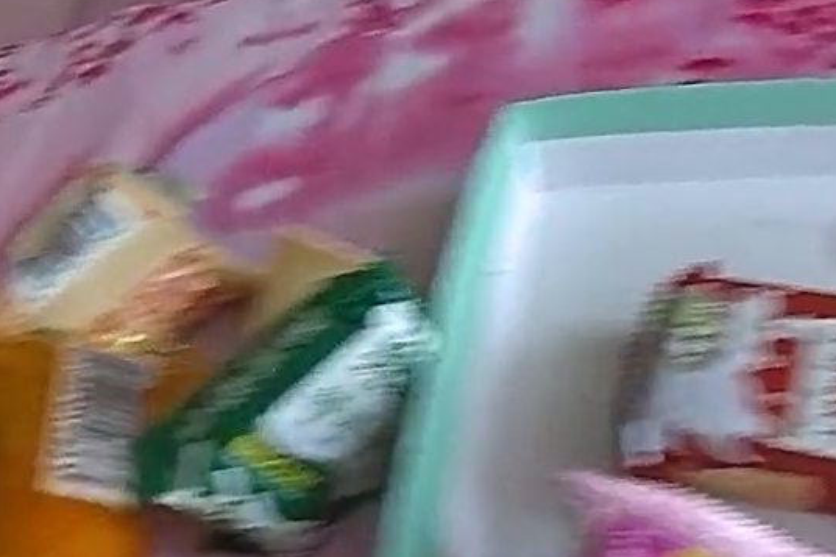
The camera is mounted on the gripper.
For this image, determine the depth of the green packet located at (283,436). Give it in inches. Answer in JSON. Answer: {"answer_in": 7.6}
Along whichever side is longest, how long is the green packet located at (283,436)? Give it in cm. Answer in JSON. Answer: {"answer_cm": 6.4}
